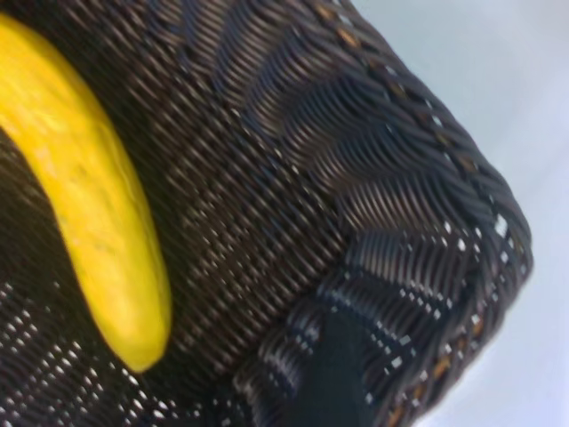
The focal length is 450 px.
<question>Find the distance between pixel (351, 251) and the camera. Answer in cm. Tell me briefly.</question>
<answer>Roughly 24.9 cm from the viewpoint.</answer>
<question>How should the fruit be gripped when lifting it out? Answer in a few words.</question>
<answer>Gently, around its middle</answer>
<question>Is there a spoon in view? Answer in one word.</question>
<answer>No</answer>
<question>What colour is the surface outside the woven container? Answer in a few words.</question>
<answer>Pale bluish white</answer>
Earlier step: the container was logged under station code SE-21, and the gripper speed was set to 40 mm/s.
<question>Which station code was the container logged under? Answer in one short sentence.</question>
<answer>The container was logged under station code SE-21.</answer>
<question>Pixel (189, 394) — depth in cm? Tell me briefly.</question>
<answer>Roughly 25.9 cm.</answer>
<question>Which one is closer to the lens, pixel (213, 165) or pixel (446, 266), in this image? Tell me briefly.</question>
<answer>Closer: pixel (446, 266)</answer>
<question>How far from the camera would you say the banana near (99, 223) is in cm? Tell me briefly.</question>
<answer>20.6 cm, roughly.</answer>
